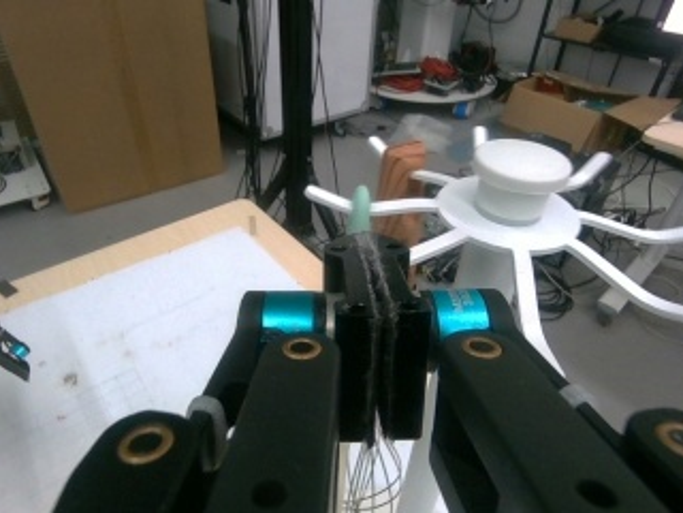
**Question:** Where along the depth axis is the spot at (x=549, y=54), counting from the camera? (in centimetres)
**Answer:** roughly 306.4cm

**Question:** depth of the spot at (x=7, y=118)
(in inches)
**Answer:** roughly 93.9in

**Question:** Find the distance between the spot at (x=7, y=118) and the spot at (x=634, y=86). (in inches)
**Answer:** roughly 137.5in

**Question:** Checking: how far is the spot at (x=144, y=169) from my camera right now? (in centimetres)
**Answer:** roughly 203.9cm

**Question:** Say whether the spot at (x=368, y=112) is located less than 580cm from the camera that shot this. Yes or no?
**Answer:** yes

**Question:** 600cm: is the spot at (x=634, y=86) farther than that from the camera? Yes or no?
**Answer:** no

